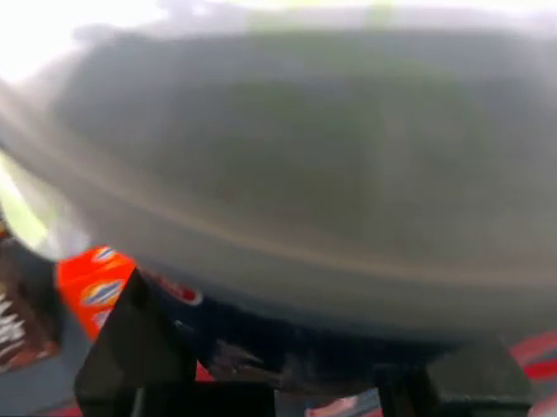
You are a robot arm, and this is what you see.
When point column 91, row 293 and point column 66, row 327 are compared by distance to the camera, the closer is point column 91, row 293.
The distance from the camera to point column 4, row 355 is thirty-seven centimetres.
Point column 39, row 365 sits thirty-nine centimetres from the camera.
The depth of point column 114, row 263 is thirty-six centimetres.
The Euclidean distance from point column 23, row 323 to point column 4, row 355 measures five centimetres.
